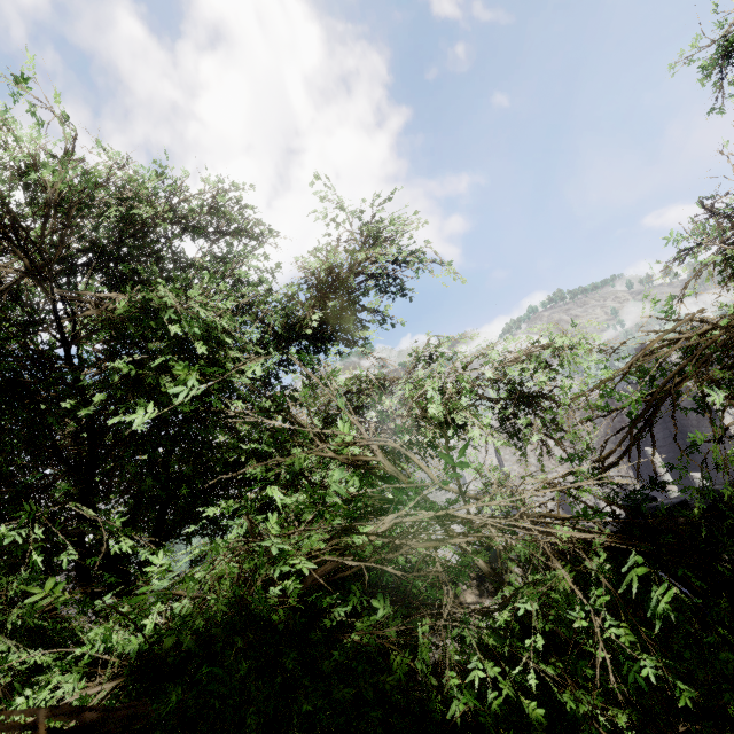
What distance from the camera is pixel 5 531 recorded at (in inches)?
95.0

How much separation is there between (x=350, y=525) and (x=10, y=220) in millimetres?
2748

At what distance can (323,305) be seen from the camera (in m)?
4.73

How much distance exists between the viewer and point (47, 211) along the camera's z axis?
2.31 meters

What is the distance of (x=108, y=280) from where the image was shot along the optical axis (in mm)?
4359

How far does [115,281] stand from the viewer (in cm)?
492

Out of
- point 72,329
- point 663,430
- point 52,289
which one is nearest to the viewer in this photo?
point 52,289

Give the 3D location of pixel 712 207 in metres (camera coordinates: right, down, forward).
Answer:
(4.65, -2.15, 4.94)

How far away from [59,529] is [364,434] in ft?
7.13

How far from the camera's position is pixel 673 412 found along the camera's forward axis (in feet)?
5.34

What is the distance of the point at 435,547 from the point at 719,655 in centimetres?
110

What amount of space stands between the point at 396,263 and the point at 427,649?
4.89m

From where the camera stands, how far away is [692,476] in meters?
16.9

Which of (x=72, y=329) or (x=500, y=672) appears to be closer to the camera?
(x=72, y=329)

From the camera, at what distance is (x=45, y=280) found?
2.62 meters

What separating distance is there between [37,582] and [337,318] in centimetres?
411

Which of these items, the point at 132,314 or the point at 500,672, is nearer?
the point at 132,314

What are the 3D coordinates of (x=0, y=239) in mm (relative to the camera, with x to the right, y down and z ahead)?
(-2209, -771, 2213)

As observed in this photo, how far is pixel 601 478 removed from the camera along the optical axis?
1.85m

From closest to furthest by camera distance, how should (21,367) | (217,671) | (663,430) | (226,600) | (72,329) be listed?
(217,671) → (226,600) → (72,329) → (21,367) → (663,430)

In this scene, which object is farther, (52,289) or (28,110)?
(52,289)

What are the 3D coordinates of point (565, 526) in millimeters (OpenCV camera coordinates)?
(1002, 806, 1849)

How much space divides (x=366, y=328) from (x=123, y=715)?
5.11m
